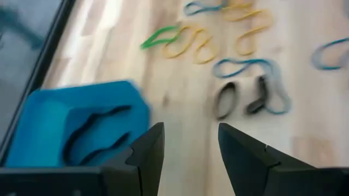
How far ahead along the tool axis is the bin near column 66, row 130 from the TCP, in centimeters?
Looks like 17.2 cm.
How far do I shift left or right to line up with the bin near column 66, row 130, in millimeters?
Estimate: 203 mm to the left.
